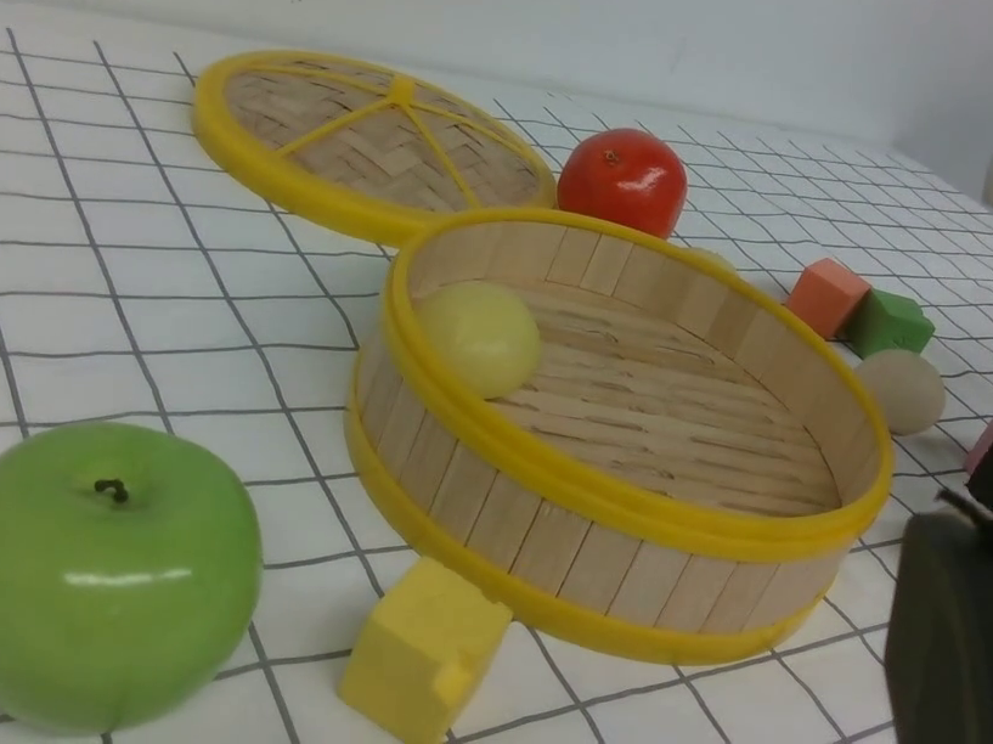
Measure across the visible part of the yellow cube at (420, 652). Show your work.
Real size ≈ 3.8 cm
Opposite edges: (368, 618), (475, 688)
Apparent size = √((475 − 368)² + (688 − 618)²) = 128 px
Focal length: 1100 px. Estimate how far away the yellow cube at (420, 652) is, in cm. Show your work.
Depth = focal length × real size / apparent size = 1100 × 3.8 / 128 = 32.7 cm
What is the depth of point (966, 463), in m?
0.61
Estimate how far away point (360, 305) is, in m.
0.52
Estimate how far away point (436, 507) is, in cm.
38.8
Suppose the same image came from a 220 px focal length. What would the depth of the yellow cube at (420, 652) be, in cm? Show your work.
Depth = focal length × real size / apparent size = 220 × 3.8 / 128 = 6.5 cm
